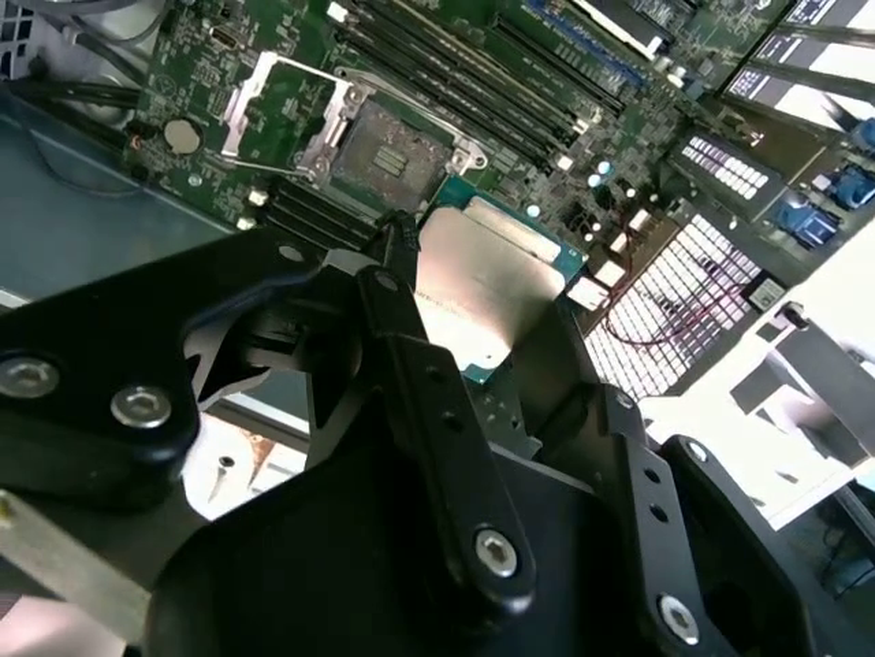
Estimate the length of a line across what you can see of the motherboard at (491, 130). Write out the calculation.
True size ≈ 33.0 cm
Opposite edges: (129, 130), (726, 130)
Size in the image = 726 - 129 = 597 px
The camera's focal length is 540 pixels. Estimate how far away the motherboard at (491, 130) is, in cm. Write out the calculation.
Depth = focal length · true size / size in the image = 540 · 33.0 / 597 = 29.8 cm
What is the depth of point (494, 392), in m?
0.37
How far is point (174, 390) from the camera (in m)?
0.07
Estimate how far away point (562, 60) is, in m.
0.30
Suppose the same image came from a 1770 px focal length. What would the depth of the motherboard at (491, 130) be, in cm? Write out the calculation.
Depth = focal length · true size / size in the image = 1770 · 33.0 / 597 = 97.8 cm
